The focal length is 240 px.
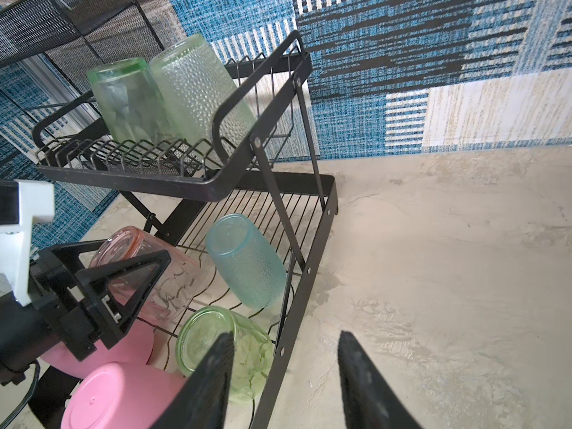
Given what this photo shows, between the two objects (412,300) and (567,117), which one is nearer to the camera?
(412,300)

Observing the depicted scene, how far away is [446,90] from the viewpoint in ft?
1.341

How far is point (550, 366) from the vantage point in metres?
0.241

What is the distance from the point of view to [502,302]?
283mm

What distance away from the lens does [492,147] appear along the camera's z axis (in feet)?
1.480

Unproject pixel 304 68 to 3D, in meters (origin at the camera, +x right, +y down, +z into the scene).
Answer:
(0.020, -0.146, 0.256)

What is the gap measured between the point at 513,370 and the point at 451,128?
1.214ft

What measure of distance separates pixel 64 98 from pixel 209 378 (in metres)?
0.842

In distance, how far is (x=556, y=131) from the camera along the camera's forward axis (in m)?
0.404

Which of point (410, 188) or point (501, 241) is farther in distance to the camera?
point (410, 188)

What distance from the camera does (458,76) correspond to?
39.0 centimetres

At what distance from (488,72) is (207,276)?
540 mm

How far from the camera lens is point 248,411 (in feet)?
0.888

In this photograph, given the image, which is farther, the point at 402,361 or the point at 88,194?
the point at 88,194

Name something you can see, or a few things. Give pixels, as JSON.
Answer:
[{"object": "clear pink cup", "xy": [140, 275]}]

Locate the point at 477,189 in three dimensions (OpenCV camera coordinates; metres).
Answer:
(0.306, -0.037, 0.385)

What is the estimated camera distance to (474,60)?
37.1 cm

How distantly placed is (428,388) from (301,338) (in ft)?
0.477
